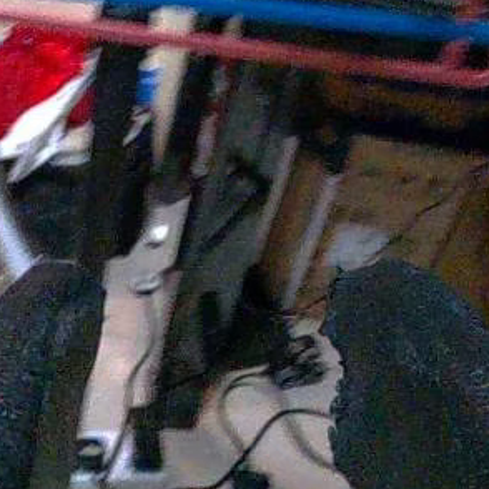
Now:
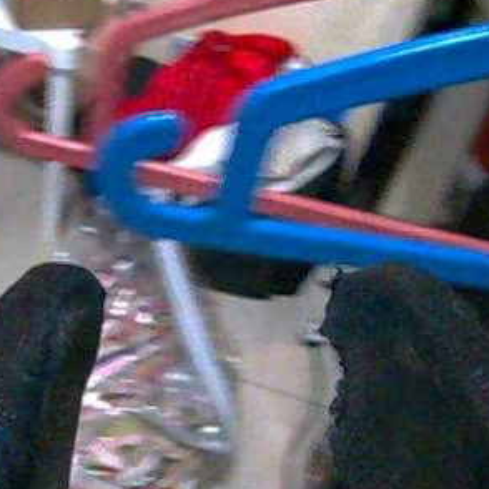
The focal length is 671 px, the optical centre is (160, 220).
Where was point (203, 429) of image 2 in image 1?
hidden
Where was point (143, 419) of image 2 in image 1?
out of view
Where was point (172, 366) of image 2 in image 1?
hidden
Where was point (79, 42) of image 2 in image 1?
out of view
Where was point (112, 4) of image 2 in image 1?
out of view
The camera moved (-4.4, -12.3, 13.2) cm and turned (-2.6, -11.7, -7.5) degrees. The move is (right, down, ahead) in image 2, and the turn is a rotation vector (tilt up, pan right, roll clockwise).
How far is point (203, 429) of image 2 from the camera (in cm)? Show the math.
Match in image 1: hidden, so can't triangulate
Depth ~ 83.3 cm
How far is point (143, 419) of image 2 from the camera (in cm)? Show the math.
Match in image 1: out of view, so can't triangulate
Depth ~ 85.2 cm
